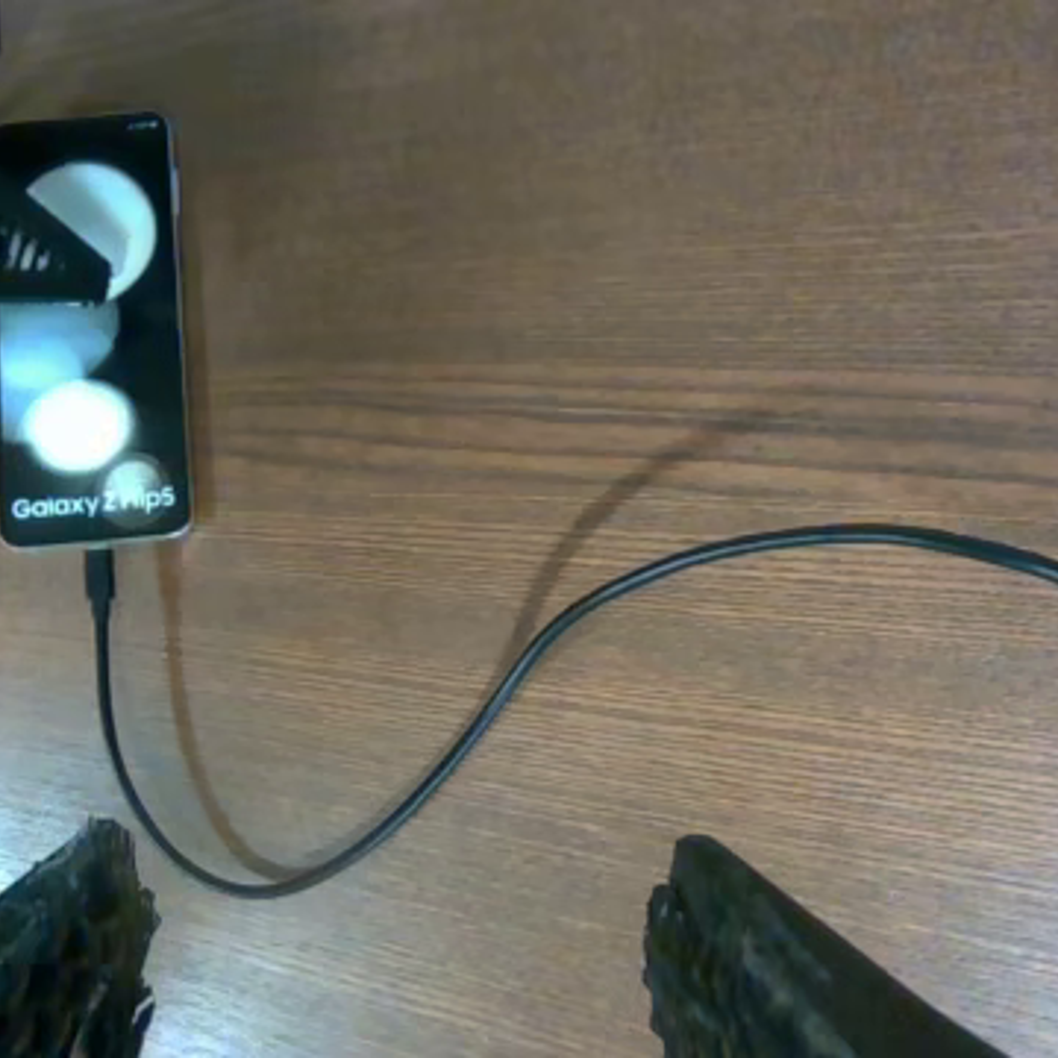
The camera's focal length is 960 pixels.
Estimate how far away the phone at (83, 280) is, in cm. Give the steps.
Real span ≈ 16.8 cm
Opposite edges: (76, 121), (97, 543)
Span in pixels = √((97 - 76)² + (543 - 121)²) = 423 px
Depth = focal length · real span / span in pixels = 960 · 16.8 / 423 = 38.1 cm
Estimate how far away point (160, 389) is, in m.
0.356
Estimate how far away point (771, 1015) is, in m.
0.068
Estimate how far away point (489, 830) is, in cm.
29.9
